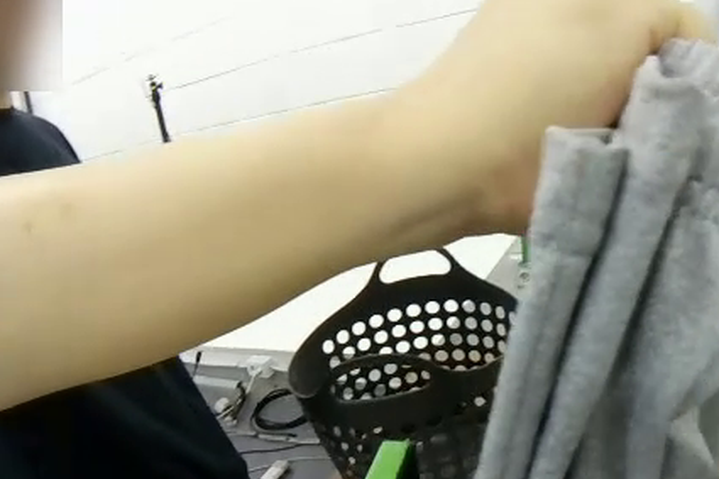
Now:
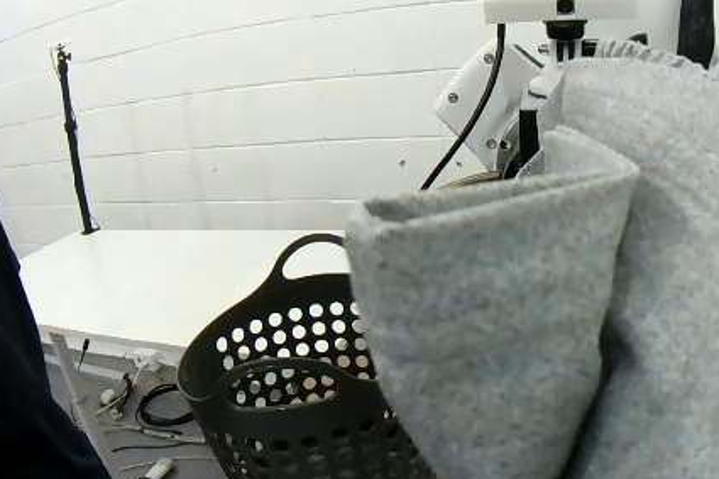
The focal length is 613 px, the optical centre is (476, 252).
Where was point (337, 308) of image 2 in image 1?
[433, 307]
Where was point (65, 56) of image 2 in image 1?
[156, 86]
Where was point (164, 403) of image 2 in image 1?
[278, 408]
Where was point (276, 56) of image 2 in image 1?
[364, 68]
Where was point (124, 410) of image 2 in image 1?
[238, 417]
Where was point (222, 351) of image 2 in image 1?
[328, 352]
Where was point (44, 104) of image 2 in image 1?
[141, 131]
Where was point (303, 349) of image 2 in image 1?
[403, 347]
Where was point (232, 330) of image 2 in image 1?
[337, 333]
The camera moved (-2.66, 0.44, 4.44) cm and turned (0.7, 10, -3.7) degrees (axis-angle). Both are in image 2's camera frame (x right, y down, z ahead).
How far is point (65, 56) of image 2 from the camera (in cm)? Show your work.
In image 1: (156, 86)
Lens distortion: too large to triangulate
Estimated depth ≈ 144.7 cm
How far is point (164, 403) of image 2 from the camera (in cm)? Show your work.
In image 1: (278, 408)
Lens distortion: too large to triangulate
Estimated depth ≈ 226.7 cm
